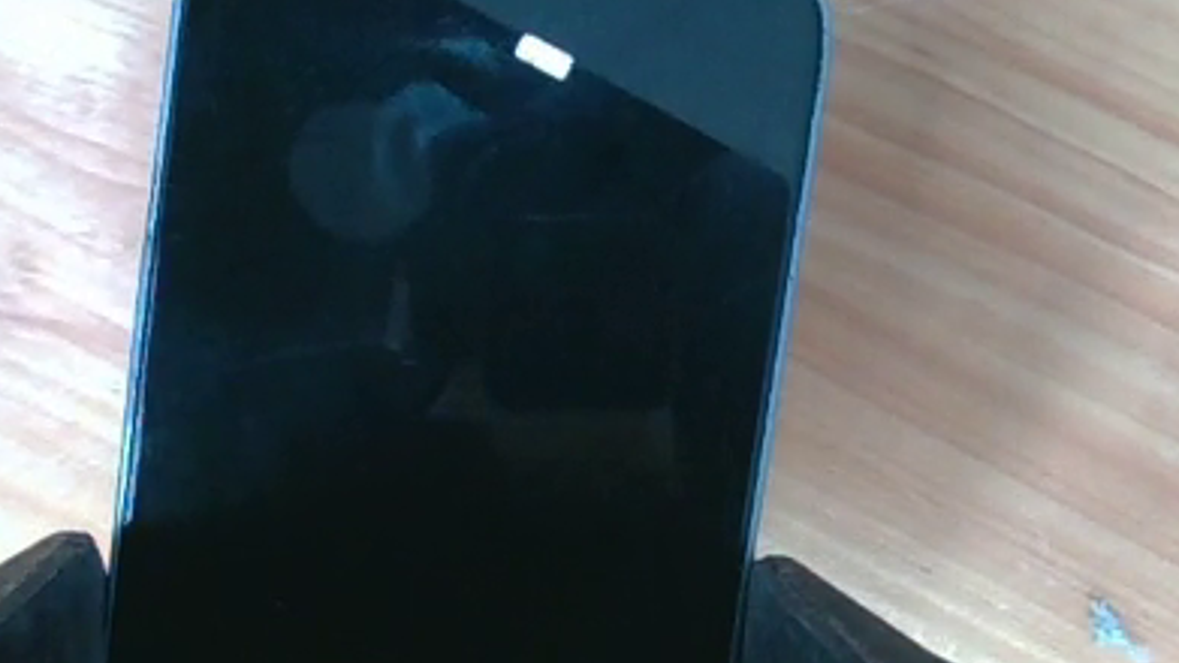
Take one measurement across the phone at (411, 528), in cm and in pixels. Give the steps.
Actual size ≈ 6.9 cm
Endpoints: (119, 497), (749, 566)
Size in pixels = √((749 - 119)² + (566 - 497)²) = 634 px
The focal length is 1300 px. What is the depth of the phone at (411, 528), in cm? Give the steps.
Depth = focal length · actual size / size in pixels = 1300 · 6.9 / 634 = 14.1 cm
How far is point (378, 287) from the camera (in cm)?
14.0
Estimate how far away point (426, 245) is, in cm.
14.0
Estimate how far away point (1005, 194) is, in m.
0.18
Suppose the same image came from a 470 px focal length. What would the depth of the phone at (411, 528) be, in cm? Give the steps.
Depth = focal length · actual size / size in pixels = 470 · 6.9 / 634 = 5.1 cm
